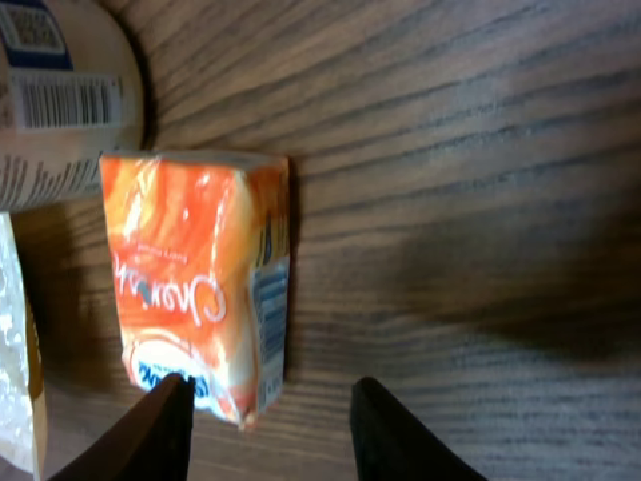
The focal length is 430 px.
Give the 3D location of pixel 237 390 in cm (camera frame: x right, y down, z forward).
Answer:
(-2.2, 3.9, 11.2)

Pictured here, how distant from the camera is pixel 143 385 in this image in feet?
0.421

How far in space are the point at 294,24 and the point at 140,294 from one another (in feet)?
0.270

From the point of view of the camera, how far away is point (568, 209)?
93 millimetres

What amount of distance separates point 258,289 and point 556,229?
0.222 feet

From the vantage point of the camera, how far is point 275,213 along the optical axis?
0.110 meters

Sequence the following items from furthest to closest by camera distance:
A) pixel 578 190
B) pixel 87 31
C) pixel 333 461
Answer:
pixel 333 461, pixel 87 31, pixel 578 190

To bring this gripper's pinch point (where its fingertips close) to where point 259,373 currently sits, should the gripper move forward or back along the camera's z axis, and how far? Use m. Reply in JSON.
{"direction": "forward", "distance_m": 0.023}

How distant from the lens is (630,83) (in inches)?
3.27

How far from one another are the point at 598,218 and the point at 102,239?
162 millimetres

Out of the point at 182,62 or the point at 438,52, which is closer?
the point at 438,52

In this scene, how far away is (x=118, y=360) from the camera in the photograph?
185mm

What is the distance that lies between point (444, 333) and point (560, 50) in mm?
66

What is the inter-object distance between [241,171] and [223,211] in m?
0.010

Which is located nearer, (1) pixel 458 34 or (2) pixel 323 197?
(1) pixel 458 34

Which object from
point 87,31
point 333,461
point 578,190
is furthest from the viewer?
point 333,461

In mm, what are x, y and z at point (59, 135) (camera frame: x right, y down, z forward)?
(-69, -28, 108)

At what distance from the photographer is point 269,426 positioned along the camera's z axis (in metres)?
0.150

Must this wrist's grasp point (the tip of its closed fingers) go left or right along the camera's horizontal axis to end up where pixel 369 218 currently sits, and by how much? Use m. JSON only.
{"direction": "right", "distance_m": 0.022}

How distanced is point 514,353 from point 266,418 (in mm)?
86

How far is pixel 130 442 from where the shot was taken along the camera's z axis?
0.061m

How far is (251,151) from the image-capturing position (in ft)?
0.405

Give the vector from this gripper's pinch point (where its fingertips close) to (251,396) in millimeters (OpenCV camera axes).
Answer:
(-8, 7, 21)

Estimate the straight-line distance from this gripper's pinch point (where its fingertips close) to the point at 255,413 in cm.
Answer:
3.0

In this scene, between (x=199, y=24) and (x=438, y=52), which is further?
(x=199, y=24)

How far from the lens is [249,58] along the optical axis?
0.379ft

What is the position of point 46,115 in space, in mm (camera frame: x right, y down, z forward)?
(-70, -32, 103)
